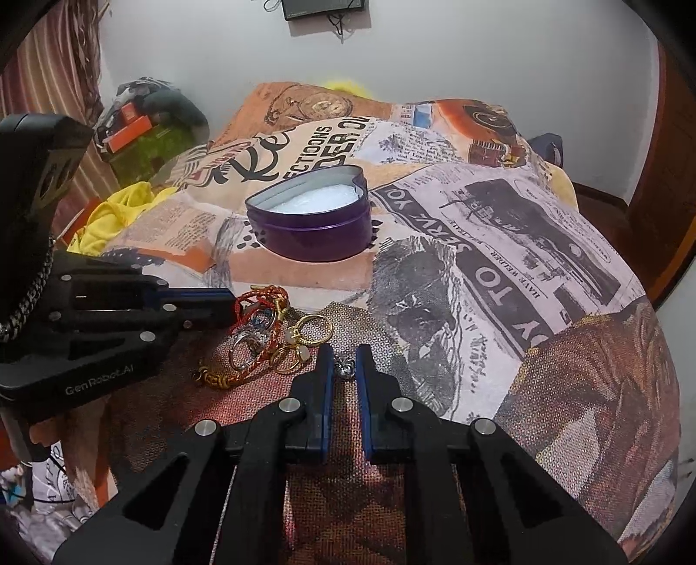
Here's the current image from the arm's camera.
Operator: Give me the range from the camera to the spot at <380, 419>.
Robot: about 2.9 inches
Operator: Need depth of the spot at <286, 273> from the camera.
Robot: about 7.0 inches
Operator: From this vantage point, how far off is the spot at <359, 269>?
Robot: about 6.5 inches
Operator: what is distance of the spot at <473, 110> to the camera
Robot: about 21.0 inches
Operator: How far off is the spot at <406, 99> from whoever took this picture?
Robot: about 44.2 inches
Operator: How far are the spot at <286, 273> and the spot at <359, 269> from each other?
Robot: about 1.9 inches
